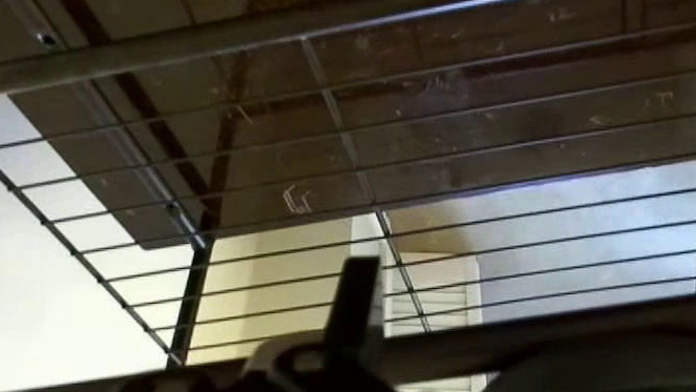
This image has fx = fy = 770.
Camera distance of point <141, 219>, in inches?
28.2 inches
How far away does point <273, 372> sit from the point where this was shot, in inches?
4.5 inches
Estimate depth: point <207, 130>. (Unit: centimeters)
63.4 centimeters
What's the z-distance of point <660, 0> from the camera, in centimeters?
50.8 centimeters
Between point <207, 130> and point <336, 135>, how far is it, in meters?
0.105 meters
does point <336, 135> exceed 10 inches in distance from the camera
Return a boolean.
True
